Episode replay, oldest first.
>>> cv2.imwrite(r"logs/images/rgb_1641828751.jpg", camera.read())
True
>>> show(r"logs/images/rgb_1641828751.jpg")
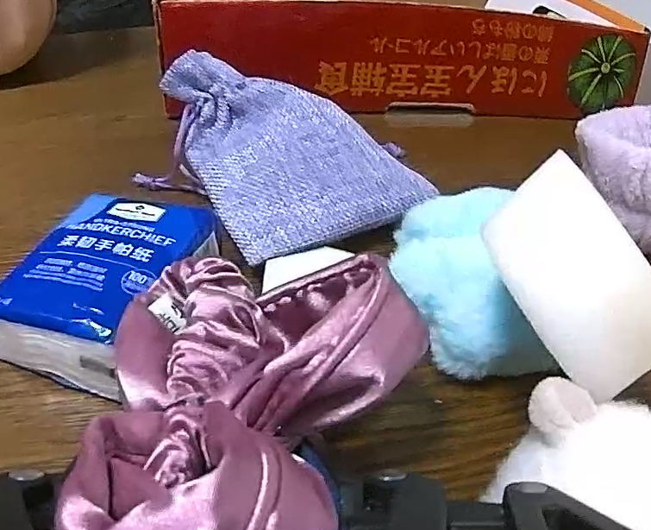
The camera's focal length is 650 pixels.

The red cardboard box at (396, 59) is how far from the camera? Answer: 14.3 in
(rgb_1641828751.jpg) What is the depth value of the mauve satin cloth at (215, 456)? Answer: 4.3 in
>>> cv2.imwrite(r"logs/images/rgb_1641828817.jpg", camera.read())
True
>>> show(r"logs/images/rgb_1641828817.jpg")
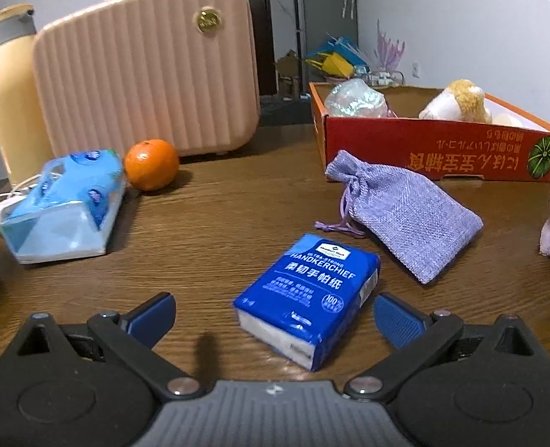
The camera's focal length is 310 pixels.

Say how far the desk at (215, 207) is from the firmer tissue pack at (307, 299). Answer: 6.6 in
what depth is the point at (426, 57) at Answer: 55.6 in
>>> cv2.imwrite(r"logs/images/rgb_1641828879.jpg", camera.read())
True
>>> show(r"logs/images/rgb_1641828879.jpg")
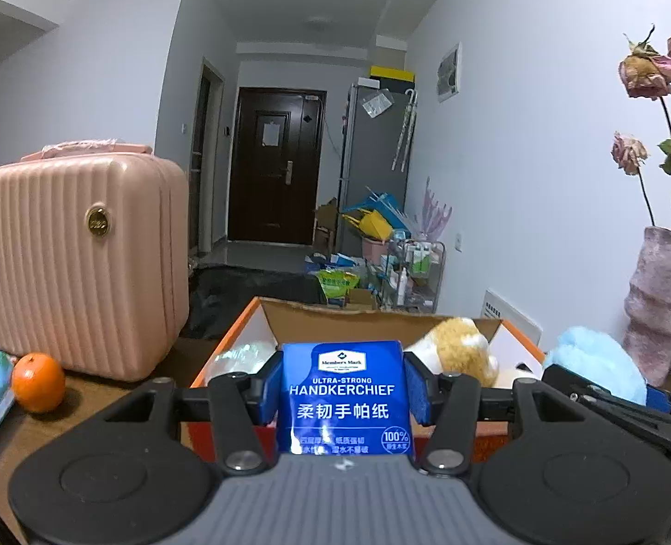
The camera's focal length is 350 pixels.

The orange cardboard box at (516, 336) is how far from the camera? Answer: 14.9 in
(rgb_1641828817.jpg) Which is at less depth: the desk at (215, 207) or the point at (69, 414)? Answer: the point at (69, 414)
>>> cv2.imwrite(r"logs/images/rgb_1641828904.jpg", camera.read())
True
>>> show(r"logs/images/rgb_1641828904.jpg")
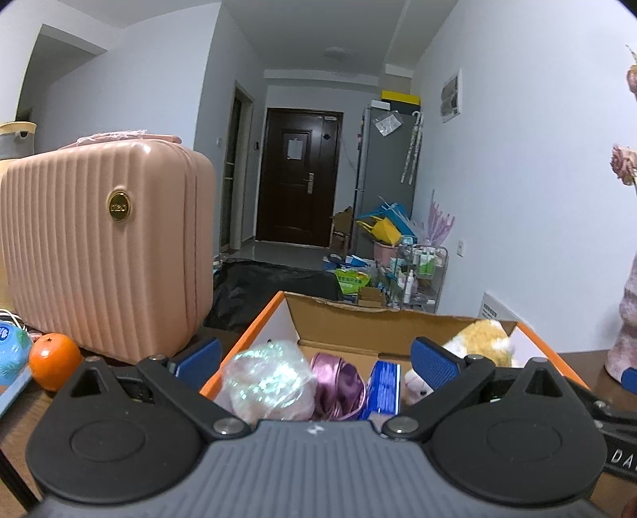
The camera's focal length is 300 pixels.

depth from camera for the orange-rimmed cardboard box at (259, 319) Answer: 11.3 in
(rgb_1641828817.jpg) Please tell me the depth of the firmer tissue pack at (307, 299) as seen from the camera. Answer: 6.2 in
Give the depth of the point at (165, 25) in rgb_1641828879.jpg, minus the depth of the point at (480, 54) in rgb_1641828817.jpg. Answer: 37.6 in
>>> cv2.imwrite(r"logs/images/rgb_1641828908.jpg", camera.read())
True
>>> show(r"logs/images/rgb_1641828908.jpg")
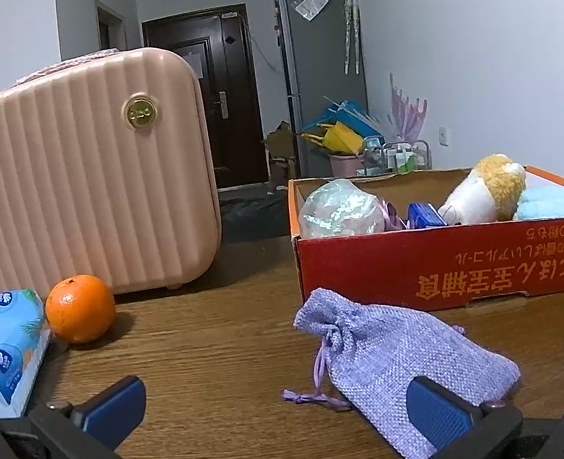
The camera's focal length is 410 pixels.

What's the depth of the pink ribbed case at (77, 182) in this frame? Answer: 13.5 in
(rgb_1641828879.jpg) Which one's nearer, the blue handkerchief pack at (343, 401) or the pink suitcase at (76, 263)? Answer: the blue handkerchief pack
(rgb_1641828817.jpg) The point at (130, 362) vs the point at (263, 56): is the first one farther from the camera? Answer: nope
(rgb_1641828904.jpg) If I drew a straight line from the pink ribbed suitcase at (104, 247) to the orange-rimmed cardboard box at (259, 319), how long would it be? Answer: 6.6 in
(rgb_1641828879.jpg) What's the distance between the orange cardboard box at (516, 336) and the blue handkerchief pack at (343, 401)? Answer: 13.5 in
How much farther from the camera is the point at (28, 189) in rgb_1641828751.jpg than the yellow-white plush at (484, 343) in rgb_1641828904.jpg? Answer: 2.0 in
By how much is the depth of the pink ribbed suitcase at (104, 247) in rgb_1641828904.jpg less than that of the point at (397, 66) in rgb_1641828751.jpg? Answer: 5.7 in
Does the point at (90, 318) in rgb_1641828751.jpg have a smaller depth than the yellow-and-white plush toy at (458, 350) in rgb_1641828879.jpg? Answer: yep
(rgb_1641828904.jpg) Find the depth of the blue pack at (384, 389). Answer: 8.7 in
